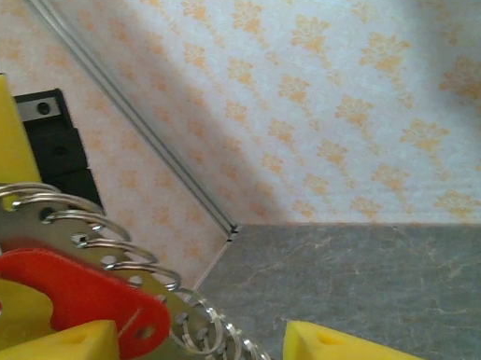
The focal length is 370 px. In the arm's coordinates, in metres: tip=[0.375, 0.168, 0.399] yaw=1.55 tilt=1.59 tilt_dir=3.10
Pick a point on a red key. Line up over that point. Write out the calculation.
Red key: at (76, 297)
Going straight down, the gripper lands at: (202, 337)
Gap right in the picture ≈ -0.016 m
Gap up in the picture ≈ -0.001 m
Picture right, in the arm's axes = (cos(yaw), sin(yaw)) = (cos(1.55), sin(1.55)) = (0.021, 1.000)
Picture up, in the arm's axes = (-sin(yaw), cos(yaw)) = (-1.000, 0.021)
Move = gap right * picture right + gap up * picture up = -0.016 * (0.021, 1.000) + (-0.001) * (-1.000, 0.021) = (0.001, -0.016) m
Target = tip + move = (0.375, 0.168) + (0.001, -0.016) = (0.376, 0.152) m
Distance to move = sqrt(0.001^2 + (-0.016)^2) = 0.016 m
Already lined up (within 0.02 m)? 0.016 < 0.02, so yes
